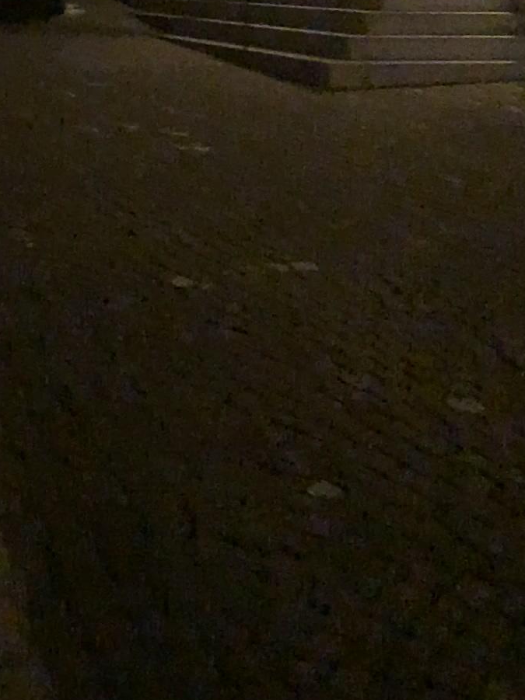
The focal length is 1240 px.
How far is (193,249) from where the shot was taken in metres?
4.82

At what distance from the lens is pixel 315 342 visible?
13.1 ft

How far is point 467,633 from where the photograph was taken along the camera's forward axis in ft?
8.15

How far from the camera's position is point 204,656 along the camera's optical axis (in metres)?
2.34

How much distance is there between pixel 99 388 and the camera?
353 cm

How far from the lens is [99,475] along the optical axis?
302cm

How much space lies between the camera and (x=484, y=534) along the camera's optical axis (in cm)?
286

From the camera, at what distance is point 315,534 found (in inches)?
111

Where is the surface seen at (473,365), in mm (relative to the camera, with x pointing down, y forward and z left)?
(43, 3879, -638)

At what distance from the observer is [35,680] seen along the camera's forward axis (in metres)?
2.21
